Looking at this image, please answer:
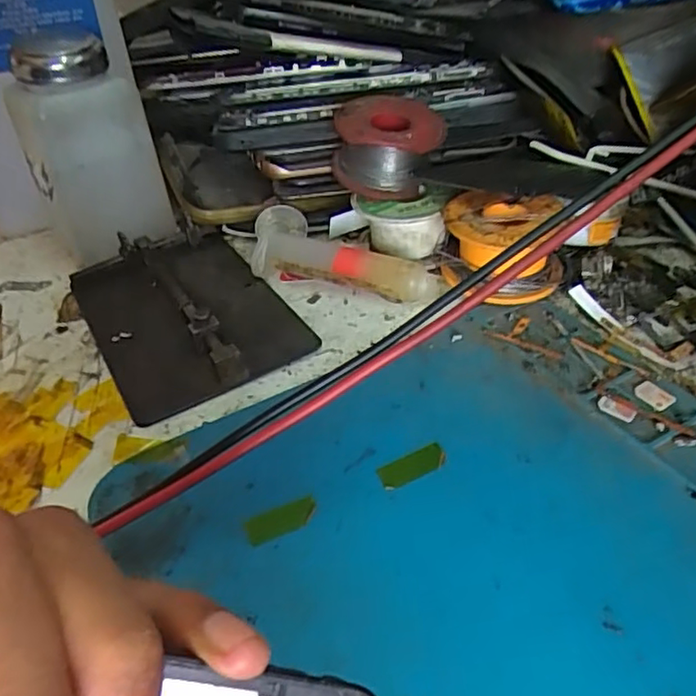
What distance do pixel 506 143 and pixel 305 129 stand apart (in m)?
0.107

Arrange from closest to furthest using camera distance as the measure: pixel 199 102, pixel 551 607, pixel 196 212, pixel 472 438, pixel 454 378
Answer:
pixel 551 607 < pixel 472 438 < pixel 454 378 < pixel 196 212 < pixel 199 102

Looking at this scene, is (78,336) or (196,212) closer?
(78,336)

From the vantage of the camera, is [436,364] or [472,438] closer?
[472,438]

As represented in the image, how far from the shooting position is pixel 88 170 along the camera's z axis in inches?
11.66

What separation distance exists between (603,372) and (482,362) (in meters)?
0.044

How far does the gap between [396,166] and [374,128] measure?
0.064 feet

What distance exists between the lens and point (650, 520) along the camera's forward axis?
0.187 m

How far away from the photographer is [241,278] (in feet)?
1.003

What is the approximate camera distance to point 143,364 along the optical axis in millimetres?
258

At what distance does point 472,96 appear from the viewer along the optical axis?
1.062ft

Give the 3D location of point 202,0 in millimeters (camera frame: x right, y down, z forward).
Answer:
(-89, -212, 383)

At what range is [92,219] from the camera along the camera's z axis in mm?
311

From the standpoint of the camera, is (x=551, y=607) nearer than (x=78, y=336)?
Yes

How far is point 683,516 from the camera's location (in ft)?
0.615

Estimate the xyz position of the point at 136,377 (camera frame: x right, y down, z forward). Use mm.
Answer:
(-86, 12, 254)

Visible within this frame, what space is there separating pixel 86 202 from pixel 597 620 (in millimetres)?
276

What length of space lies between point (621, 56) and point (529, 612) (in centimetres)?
28.7

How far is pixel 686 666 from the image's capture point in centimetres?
15.4

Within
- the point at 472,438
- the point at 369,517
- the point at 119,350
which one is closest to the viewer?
the point at 369,517

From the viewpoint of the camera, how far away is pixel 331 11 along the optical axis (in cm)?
32.1

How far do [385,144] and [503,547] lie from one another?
0.598ft

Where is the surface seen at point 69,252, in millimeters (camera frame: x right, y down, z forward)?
(-149, -51, 336)
